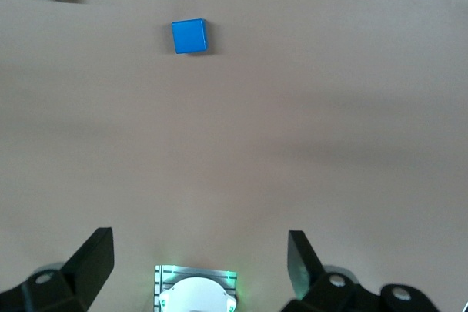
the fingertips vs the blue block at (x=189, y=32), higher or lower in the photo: Lower.
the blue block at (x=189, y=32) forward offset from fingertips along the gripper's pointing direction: 12.8 in.
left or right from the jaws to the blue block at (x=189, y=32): Left.
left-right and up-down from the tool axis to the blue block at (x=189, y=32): 1.5 in to the left; 6.8 in up.
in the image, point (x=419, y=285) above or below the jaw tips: Below.
